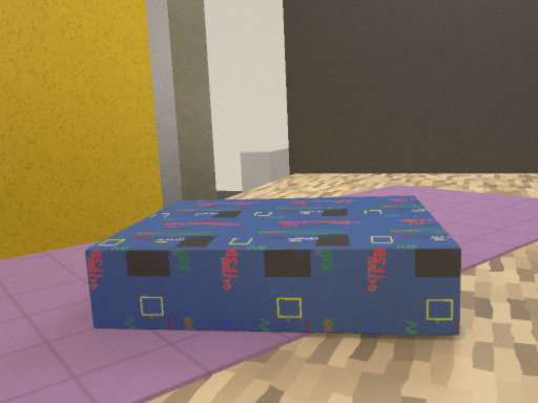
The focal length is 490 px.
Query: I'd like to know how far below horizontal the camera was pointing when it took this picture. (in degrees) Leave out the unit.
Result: 10
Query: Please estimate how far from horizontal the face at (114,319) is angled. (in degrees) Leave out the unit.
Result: 90
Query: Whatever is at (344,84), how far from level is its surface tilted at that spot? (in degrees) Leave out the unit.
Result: 90
